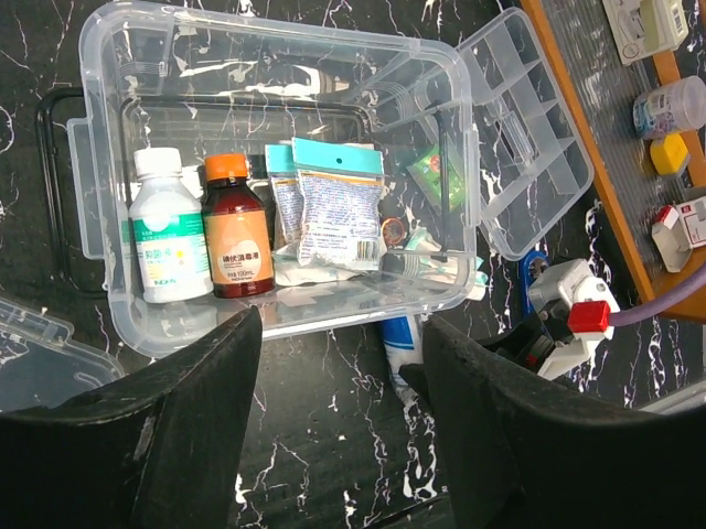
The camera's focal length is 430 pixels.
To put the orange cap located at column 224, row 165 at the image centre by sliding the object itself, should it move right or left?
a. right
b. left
a.

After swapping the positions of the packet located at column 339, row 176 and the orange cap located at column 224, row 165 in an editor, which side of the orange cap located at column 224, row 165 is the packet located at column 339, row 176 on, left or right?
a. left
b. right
a.

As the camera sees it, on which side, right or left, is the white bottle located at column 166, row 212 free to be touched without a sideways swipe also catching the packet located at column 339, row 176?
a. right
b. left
b.

